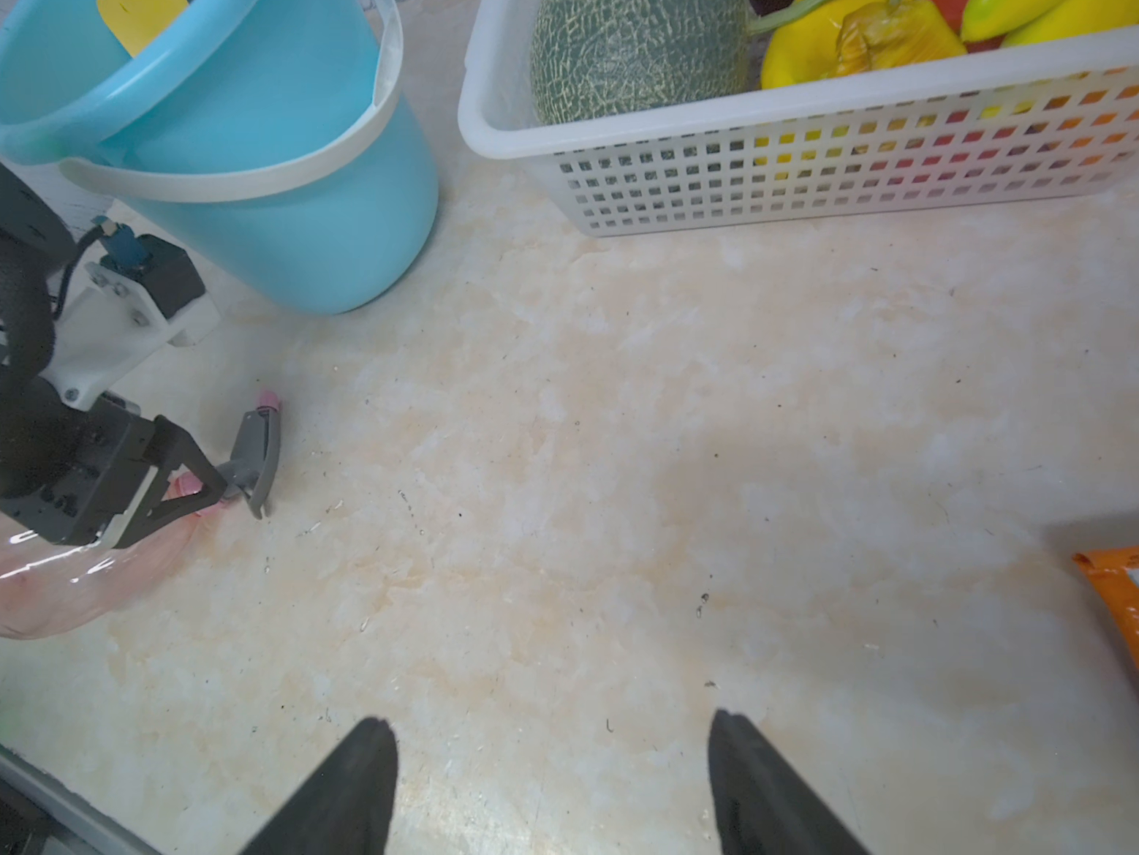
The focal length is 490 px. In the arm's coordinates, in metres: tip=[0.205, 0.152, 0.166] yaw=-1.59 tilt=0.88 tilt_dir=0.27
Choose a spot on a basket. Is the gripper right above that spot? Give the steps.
Basket: pixel (1033, 121)
Spot straight below the gripper: (660, 679)
Gap right in the image ~ 0.169 m
Gap up in the image ~ 0.198 m
Image right, in the arm's axes = (cos(yaw), sin(yaw)) = (cos(-1.59), sin(-1.59)) = (-0.019, -1.000)
Image up, in the arm's axes = (-sin(yaw), cos(yaw)) = (1.000, -0.019)
Move = gap right * image right + gap up * image up = 0.169 * (-0.019, -1.000) + 0.198 * (1.000, -0.019) = (0.195, -0.173) m
Target = tip + move = (0.205, 0.152) + (0.195, -0.173) = (0.400, -0.021) m
Length of the move = sqrt(0.195**2 + (-0.173)**2) = 0.261 m
Lined up (within 0.02 m)? 0.261 >= 0.02, so no
